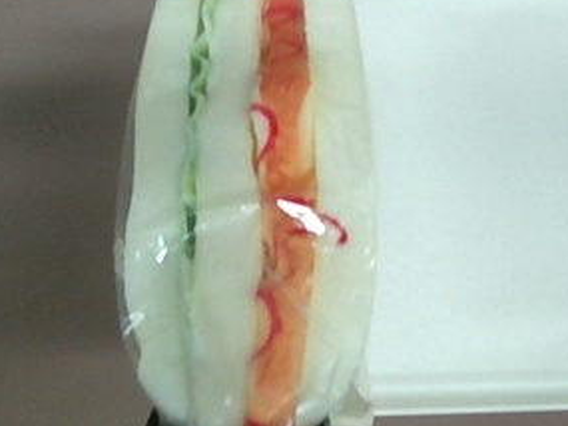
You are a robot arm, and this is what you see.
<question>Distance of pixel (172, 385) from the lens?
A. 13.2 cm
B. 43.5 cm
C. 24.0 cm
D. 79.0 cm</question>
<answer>A</answer>
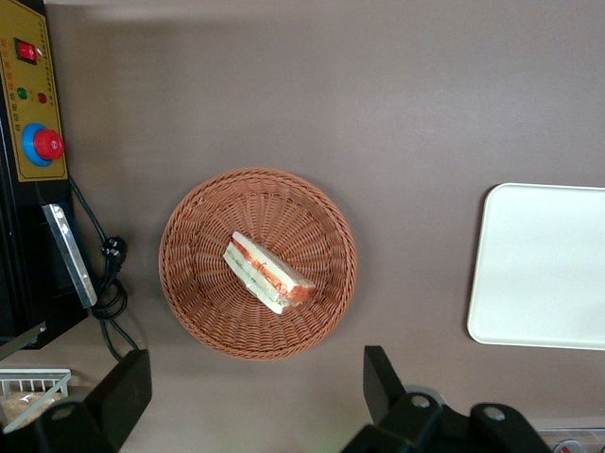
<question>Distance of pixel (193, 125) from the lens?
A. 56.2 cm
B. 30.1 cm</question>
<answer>A</answer>
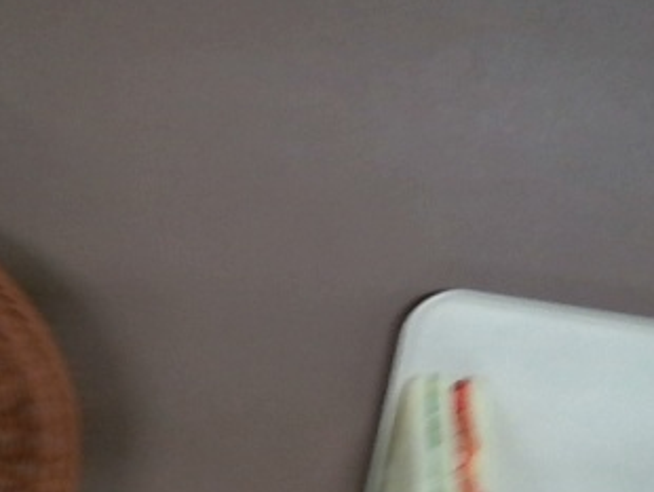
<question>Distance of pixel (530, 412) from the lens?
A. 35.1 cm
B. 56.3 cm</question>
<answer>B</answer>
